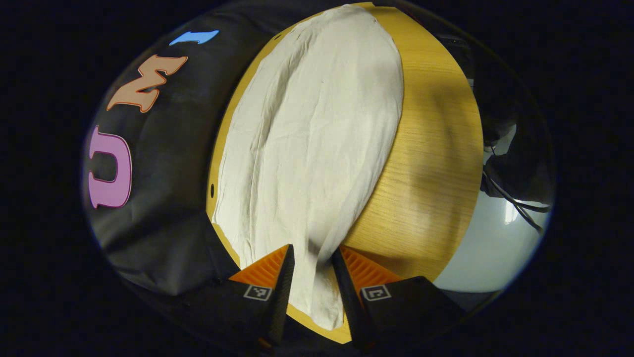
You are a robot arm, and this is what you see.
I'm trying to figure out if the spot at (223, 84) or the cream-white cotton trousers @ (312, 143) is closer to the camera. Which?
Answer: The cream-white cotton trousers @ (312, 143).
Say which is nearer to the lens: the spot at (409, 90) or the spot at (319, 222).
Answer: The spot at (409, 90).
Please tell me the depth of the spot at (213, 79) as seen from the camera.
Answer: 0.424 metres.
